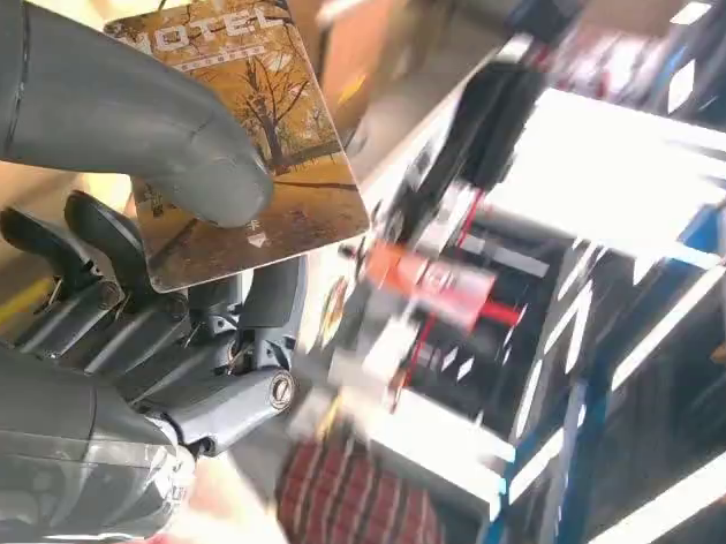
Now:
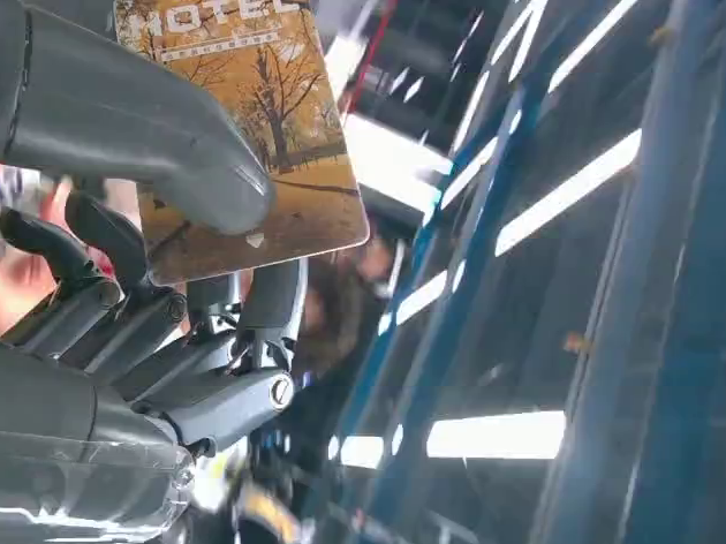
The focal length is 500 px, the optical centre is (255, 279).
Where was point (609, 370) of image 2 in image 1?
out of view
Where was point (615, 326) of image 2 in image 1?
out of view
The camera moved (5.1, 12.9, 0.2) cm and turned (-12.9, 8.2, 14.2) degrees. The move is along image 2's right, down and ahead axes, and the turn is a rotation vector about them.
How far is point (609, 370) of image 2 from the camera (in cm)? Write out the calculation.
In image 1: out of view, so can't triangulate
Depth by eye: about 204.5 cm
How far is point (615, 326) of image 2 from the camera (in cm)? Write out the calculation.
In image 1: out of view, so can't triangulate
Depth by eye: about 208.0 cm
